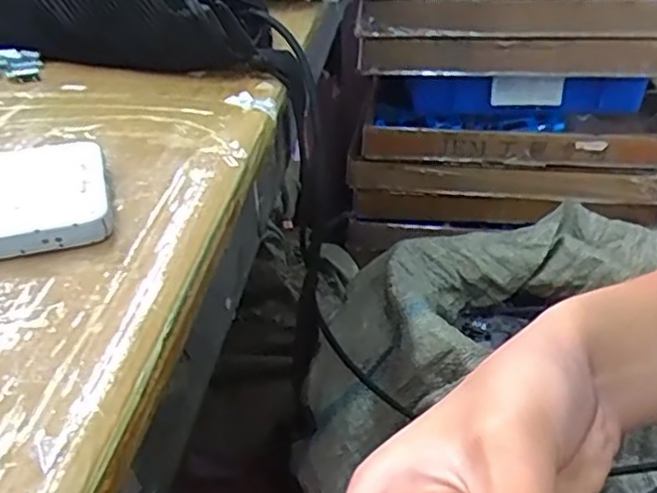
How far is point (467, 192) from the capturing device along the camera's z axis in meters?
1.019

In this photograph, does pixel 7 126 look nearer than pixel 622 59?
Yes

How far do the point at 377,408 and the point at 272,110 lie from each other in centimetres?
28.8

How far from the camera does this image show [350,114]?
1023 mm

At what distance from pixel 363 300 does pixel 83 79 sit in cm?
33.8

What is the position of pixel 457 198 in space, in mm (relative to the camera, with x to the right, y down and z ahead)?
(197, -70, 1026)

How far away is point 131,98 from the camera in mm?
409

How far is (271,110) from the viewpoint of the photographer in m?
0.408

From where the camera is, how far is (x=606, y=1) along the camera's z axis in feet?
2.851

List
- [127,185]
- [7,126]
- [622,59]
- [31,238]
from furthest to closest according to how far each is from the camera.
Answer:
[622,59]
[7,126]
[127,185]
[31,238]

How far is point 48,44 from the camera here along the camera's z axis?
1.571 feet

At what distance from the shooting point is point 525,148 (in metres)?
0.971

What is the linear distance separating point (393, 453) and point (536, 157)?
862 mm

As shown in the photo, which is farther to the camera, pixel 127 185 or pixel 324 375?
pixel 324 375

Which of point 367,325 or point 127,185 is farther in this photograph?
point 367,325

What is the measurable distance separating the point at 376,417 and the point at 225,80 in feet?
1.001

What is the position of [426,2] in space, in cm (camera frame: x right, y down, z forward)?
(12.7, -30.8, 89.0)

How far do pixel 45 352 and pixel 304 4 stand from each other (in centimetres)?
41.4

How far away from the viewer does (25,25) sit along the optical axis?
491 mm

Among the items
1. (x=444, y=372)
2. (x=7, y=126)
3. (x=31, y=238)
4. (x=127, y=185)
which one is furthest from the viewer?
(x=444, y=372)

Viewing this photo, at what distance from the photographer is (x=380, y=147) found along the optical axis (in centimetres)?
99.7

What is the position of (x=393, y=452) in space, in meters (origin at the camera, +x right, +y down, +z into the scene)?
(0.019, 0.058, 0.184)

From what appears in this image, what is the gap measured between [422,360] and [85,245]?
321 millimetres
